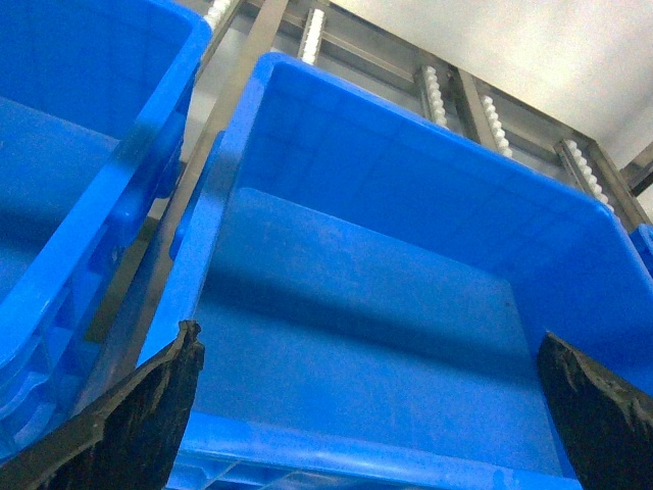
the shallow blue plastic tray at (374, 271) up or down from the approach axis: down
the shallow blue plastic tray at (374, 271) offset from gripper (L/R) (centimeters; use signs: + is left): -4
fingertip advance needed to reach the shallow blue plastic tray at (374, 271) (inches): 13
